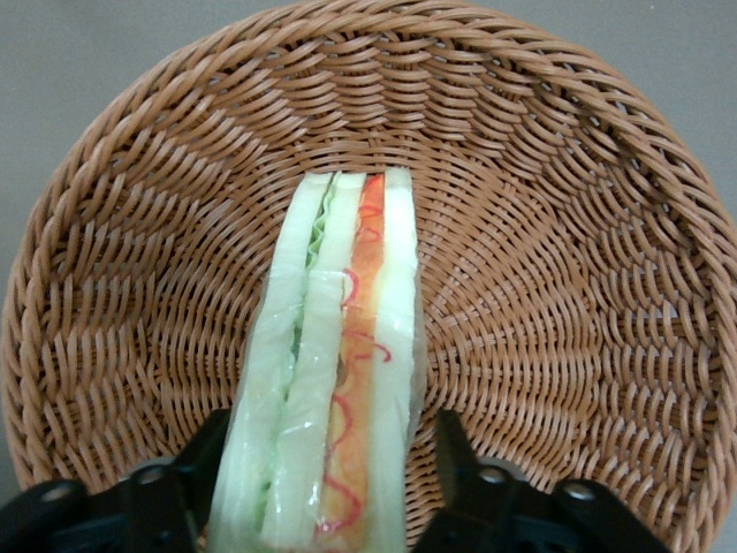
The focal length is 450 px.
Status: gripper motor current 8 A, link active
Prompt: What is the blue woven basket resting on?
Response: The basket is brown, not blue, and it is resting on a plain grey surface.

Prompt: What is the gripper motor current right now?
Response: The gripper motor current is 8 A.

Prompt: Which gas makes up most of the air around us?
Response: Nitrogen

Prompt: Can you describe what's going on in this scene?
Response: A sandwich in clear wrapping, with white bread and green and orange fillings, is in or above a round brown woven basket. Two black gripper fingers are at the bottom of the view, one on each side of it. The basket rests on a plain grey surface.

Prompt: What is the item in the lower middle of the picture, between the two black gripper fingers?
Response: A wrapped sandwich

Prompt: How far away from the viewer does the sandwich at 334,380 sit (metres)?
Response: about 0.124 m

